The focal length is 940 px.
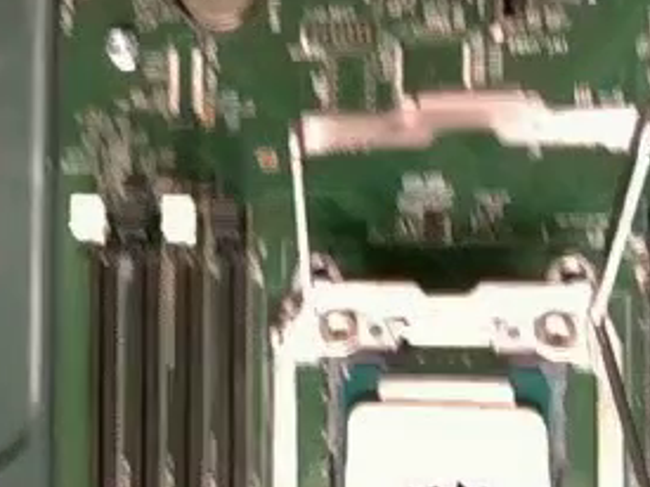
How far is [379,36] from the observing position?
21.1 cm

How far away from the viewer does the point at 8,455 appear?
19.7 cm

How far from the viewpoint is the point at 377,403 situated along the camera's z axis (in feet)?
0.68

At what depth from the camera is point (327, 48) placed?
21.2 cm

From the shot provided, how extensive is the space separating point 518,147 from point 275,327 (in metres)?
0.07

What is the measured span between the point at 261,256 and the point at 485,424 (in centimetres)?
6.0

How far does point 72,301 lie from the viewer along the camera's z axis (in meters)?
0.21

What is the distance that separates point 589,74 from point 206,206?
0.09 metres

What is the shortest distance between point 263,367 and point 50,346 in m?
0.05

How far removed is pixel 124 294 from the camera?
0.696ft

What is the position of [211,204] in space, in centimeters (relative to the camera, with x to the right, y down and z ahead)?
(-2.5, -0.9, 20.6)

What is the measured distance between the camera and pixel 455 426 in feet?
0.68

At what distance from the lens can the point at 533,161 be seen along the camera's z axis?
211mm

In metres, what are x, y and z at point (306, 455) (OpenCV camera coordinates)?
(-0.005, 0.047, 0.215)

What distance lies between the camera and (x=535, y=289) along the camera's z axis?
205mm

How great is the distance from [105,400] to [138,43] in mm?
83

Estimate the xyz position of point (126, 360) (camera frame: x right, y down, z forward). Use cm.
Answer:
(-4.6, 2.7, 21.4)

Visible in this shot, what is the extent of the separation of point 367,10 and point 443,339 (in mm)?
74
